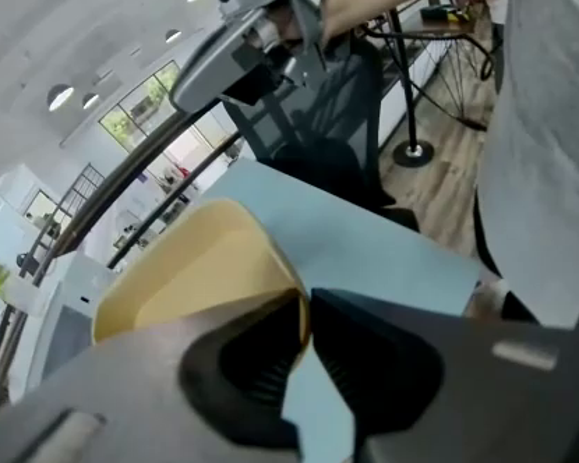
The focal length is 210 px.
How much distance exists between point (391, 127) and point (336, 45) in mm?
1633

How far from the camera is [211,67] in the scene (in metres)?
0.121

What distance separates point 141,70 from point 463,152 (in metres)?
7.187

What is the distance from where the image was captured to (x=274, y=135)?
63.3 centimetres

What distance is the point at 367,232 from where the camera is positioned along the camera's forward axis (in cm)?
42.1

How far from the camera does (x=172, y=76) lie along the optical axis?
15.051ft

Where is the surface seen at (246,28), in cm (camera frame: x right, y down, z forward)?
(-3.4, -14.7, 10.9)

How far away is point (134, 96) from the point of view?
14.215 ft

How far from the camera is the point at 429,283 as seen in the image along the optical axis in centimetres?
32.3

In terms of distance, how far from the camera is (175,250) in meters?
0.162

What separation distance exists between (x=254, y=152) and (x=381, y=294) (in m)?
0.645

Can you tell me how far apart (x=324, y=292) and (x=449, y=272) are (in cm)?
33.0

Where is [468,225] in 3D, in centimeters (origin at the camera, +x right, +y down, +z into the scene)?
(99.9, 0.8, 98.3)

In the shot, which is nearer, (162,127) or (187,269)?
(187,269)

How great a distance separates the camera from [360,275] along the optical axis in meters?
0.383

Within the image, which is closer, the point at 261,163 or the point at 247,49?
the point at 247,49

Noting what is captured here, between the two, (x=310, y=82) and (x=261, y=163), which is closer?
(x=310, y=82)

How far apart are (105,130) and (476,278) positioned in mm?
7212

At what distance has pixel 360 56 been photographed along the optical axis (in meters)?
0.325

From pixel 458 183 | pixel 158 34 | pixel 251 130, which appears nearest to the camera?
pixel 251 130

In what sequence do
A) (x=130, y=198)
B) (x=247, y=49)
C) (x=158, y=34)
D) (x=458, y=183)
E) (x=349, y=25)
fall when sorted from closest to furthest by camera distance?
(x=247, y=49), (x=349, y=25), (x=458, y=183), (x=158, y=34), (x=130, y=198)

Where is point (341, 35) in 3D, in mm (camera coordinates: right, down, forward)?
(62, -227, 177)

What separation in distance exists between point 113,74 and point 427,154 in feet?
21.895
